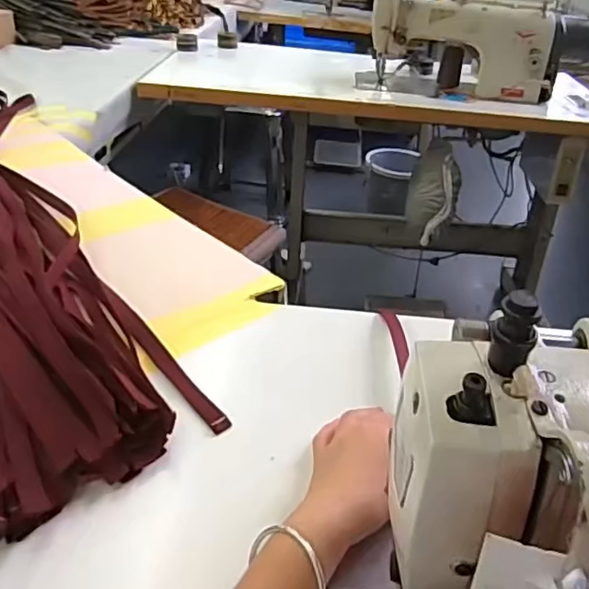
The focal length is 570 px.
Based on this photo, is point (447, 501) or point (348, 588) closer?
point (447, 501)

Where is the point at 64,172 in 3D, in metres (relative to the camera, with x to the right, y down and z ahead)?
(-0.344, -0.191, 0.886)

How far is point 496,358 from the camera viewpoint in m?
0.259

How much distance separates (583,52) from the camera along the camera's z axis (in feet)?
4.215

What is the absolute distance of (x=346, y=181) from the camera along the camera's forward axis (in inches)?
111.02

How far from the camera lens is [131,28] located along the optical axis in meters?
1.717

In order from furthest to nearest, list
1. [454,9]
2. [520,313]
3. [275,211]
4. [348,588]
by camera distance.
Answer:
[275,211] → [454,9] → [348,588] → [520,313]

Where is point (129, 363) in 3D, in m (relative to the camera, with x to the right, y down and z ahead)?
(-0.145, 0.057, 0.545)

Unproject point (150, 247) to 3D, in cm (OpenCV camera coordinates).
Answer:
(-18.6, -6.8, 77.5)

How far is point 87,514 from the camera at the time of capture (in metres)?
0.455

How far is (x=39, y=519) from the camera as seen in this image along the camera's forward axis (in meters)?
0.433

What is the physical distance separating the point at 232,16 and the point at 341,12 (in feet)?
1.669

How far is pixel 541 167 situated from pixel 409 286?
545mm

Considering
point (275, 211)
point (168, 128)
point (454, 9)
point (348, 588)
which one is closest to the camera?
point (348, 588)

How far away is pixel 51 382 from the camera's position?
51.3cm

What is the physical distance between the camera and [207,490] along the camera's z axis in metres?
0.475

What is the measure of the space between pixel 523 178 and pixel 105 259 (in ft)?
4.443

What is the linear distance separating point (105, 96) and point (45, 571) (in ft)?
3.394

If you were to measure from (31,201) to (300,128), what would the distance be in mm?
943

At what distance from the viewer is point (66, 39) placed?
156.9cm

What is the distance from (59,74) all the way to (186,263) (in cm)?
79.5

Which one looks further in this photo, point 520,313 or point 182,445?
point 182,445

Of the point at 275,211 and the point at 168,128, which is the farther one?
the point at 168,128
